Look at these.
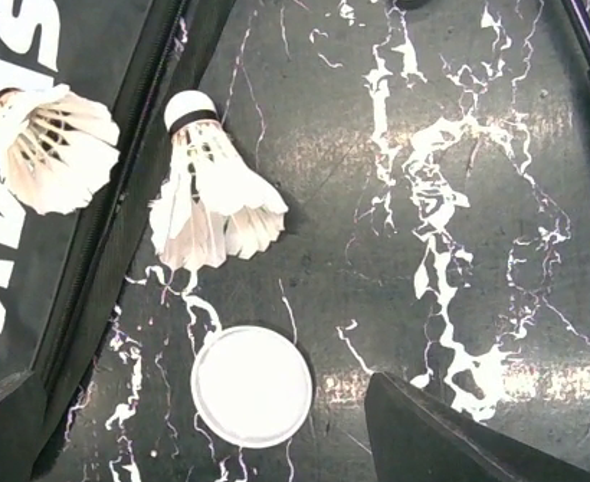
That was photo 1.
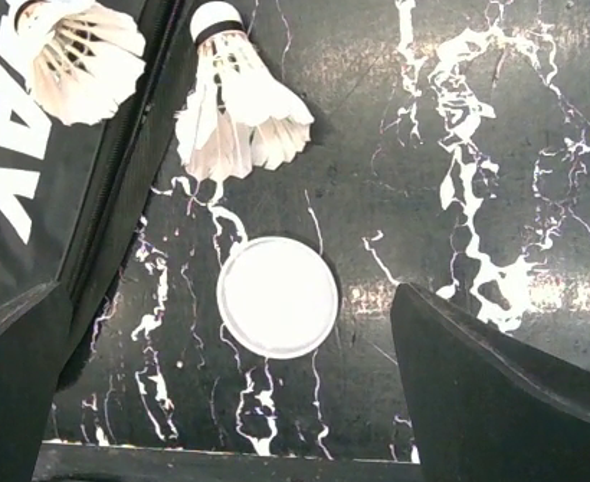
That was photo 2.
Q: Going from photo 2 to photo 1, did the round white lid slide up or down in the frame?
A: Down.
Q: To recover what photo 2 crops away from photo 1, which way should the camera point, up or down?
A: Up.
